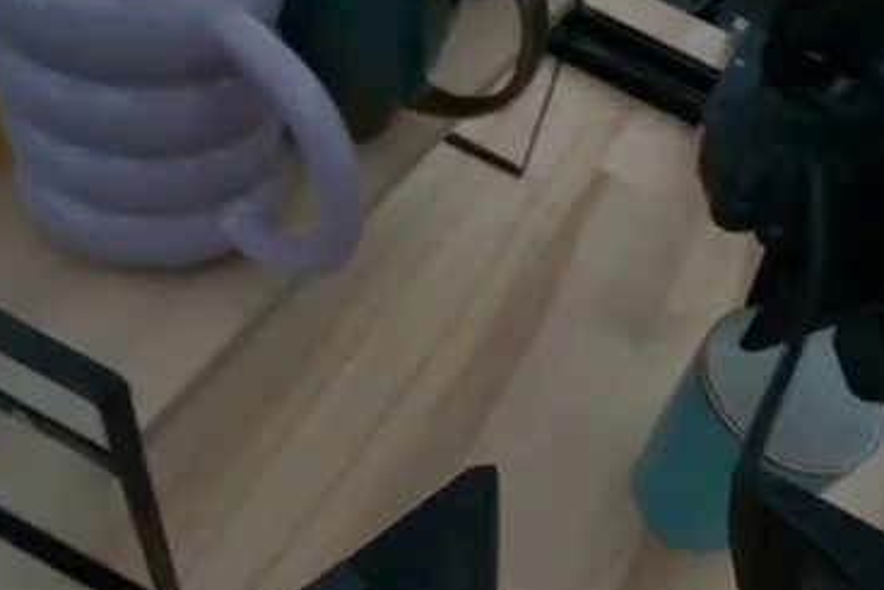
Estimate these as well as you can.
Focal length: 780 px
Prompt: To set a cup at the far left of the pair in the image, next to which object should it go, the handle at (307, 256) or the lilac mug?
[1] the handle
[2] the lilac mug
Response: [2]

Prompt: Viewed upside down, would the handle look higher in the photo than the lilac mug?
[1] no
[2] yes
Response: [2]

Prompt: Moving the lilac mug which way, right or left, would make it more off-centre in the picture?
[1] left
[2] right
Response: [1]

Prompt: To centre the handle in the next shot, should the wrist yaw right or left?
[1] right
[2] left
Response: [2]

